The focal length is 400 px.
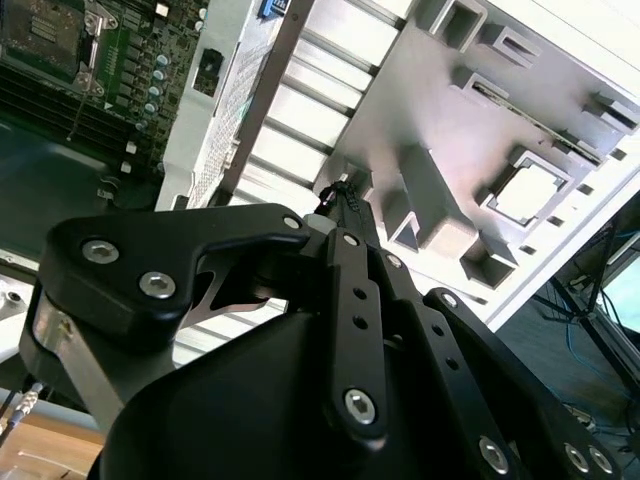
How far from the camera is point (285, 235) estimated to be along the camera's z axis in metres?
0.11

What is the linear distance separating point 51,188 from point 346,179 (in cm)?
24.2

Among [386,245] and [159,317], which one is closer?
[159,317]

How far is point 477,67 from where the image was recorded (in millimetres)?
320

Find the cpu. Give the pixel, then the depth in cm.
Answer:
[528, 192], 36.0 cm

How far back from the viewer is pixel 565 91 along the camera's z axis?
1.075ft

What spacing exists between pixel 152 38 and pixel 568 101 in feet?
1.13

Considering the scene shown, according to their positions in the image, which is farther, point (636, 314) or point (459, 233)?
point (636, 314)

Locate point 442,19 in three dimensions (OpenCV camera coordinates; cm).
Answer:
(8.6, -15.0, 27.1)

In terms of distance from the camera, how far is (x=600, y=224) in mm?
400

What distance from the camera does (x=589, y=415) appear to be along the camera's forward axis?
183.6 centimetres

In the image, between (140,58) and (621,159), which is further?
(621,159)

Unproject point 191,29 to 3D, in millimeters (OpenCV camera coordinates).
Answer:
(-97, -159, 300)

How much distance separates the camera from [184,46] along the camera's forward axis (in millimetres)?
307

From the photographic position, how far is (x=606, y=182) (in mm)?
376

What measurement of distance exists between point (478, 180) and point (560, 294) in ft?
3.42

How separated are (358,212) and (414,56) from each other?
8.77 inches

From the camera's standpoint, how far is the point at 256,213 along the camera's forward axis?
0.369 feet
